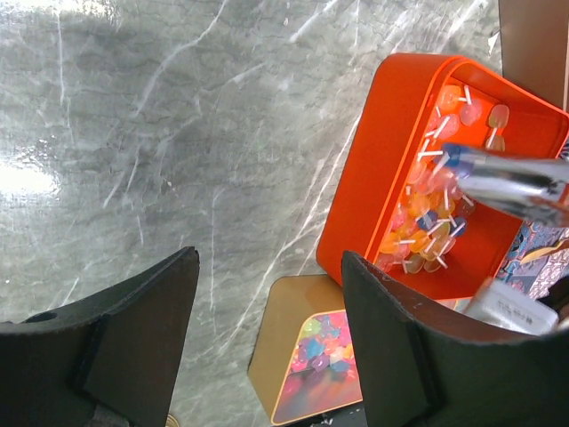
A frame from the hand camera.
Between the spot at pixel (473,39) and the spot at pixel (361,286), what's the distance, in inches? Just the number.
10.6
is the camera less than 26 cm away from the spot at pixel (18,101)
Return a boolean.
True
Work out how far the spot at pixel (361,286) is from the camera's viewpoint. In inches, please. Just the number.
4.6
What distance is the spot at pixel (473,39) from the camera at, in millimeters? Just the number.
283
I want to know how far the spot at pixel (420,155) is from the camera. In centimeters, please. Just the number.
29.0
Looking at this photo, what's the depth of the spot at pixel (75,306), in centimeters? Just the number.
8.4
